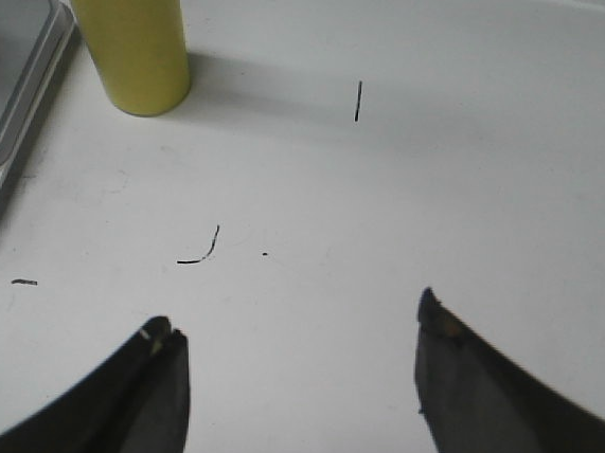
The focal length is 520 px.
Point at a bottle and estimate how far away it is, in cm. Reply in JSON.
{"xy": [131, 35], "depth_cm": 30.7}
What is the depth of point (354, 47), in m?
0.43
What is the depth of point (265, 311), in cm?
32.8
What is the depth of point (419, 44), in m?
0.43
